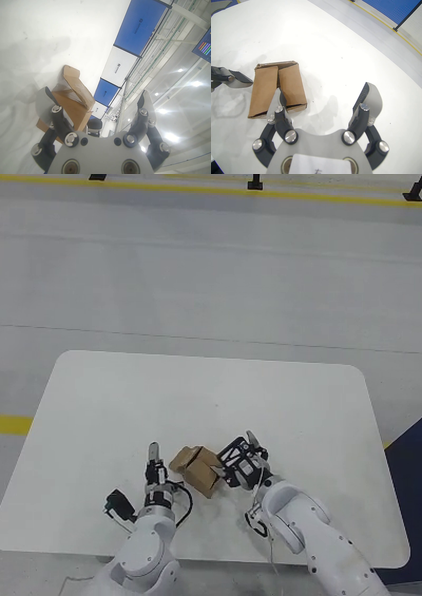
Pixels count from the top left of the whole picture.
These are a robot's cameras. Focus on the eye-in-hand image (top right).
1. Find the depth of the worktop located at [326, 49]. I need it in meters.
The depth is 0.29 meters.
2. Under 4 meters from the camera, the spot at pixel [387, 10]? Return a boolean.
True
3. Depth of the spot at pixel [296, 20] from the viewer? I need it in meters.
It's about 0.32 meters away.
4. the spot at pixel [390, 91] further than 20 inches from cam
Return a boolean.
False
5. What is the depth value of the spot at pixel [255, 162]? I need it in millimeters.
It's about 133 millimeters away.
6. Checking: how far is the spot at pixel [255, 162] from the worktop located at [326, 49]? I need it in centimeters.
approx 35 centimeters
